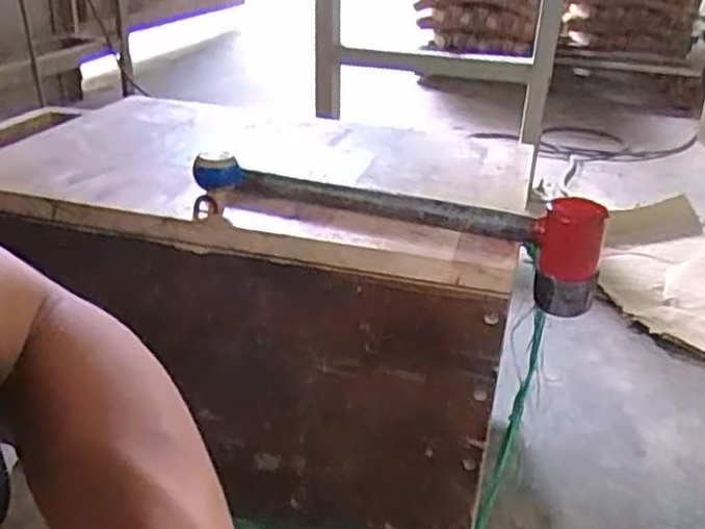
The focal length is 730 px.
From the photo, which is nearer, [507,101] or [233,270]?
[233,270]

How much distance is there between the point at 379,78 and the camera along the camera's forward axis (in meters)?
2.847

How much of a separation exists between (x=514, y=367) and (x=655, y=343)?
469 millimetres

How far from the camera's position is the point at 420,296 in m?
0.555

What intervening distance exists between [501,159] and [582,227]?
26.4 centimetres

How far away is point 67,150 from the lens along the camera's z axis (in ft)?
2.391

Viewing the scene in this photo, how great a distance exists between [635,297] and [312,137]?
0.654 m

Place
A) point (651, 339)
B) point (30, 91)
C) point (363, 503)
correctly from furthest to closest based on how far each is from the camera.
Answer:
point (30, 91)
point (651, 339)
point (363, 503)

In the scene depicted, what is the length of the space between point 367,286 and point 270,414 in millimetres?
157

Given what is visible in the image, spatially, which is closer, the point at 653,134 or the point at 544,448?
the point at 544,448

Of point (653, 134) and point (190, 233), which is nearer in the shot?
point (190, 233)

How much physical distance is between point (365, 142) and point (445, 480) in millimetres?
405

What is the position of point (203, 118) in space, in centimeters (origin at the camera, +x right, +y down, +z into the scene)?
(-17.4, -17.0, 85.4)

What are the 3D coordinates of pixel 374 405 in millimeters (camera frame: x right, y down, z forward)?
(18, 116, 601)

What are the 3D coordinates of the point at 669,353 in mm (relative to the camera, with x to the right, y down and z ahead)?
(451, 127, 1044)

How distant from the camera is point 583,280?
1.802 ft

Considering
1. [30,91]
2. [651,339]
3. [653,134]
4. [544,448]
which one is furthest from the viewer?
[653,134]

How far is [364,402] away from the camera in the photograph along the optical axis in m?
0.602

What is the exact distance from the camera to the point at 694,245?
137.1cm

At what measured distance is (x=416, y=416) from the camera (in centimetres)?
59.6

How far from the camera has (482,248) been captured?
0.559 m

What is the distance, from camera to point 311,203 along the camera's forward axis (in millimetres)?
616

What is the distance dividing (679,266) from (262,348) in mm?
967
